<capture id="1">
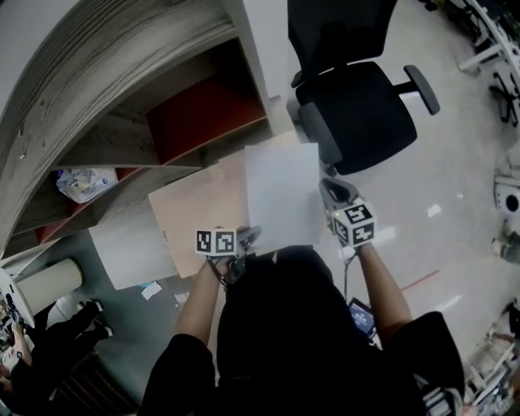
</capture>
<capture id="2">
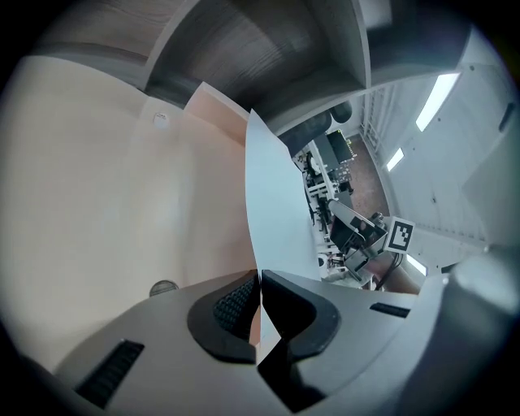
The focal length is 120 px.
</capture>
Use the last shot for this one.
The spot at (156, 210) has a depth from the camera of 0.3 ft.
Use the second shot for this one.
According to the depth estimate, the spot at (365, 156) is 10.5 ft from the camera.
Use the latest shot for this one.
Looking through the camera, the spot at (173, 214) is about 0.4 ft away.
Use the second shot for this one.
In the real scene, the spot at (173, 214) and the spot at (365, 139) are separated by 17.7 ft, point to point.
